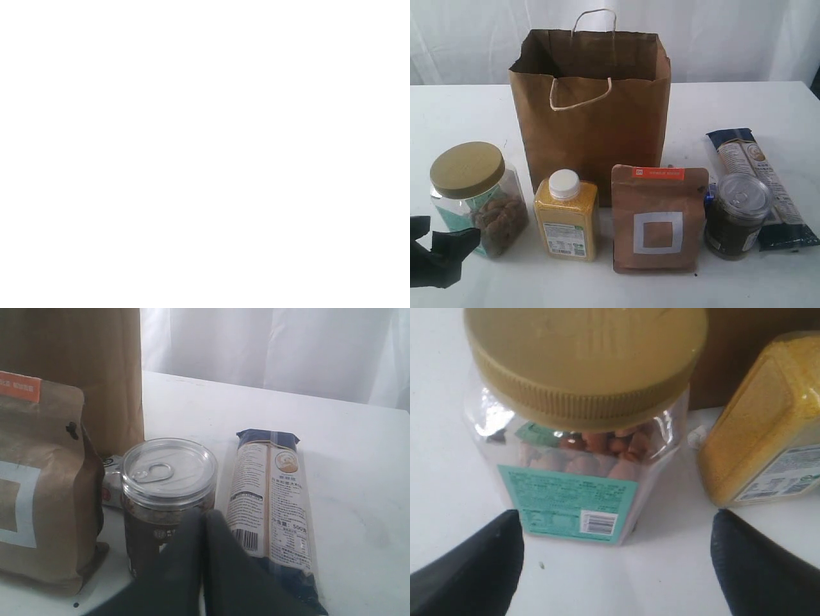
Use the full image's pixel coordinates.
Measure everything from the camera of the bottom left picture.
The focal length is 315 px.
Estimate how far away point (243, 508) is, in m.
0.352
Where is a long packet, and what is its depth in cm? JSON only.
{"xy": [272, 494], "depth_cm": 37.7}
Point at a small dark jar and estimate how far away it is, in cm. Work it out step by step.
Position in the image: (167, 508)
Opposite edges: (123, 508), (213, 506)
Size in the image = √((213 - 123)² + (508 - 506)²) = 90 px
True size ≈ 7.4 cm
Depth = focal length × true size / size in the image = 315 × 7.4 / 90 = 25.9 cm
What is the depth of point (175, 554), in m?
0.084
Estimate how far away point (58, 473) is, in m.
0.242
